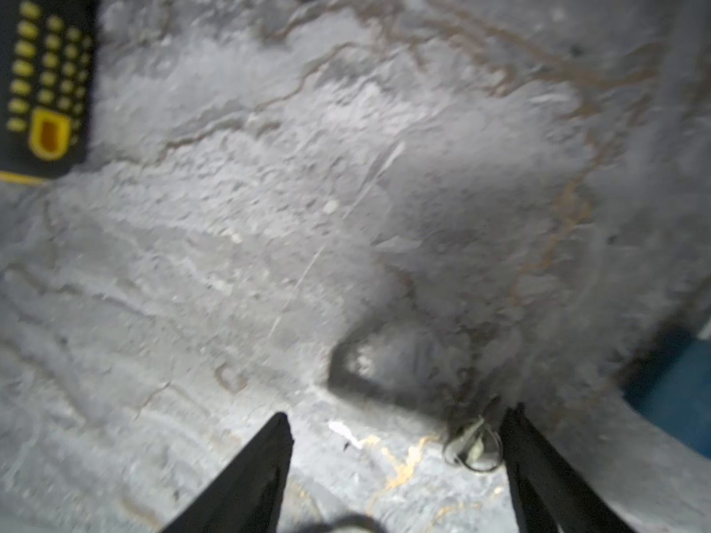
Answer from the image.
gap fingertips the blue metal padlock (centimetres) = 8
